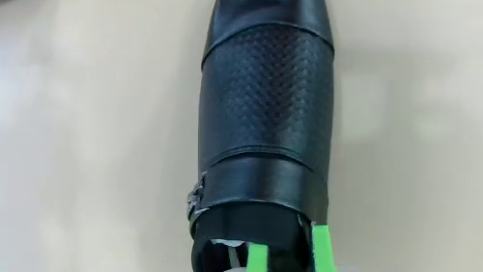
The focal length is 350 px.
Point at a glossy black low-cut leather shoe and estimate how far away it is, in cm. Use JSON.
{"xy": [265, 123], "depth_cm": 15.9}
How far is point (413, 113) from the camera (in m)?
0.23
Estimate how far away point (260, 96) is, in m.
0.16
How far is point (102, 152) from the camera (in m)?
0.27
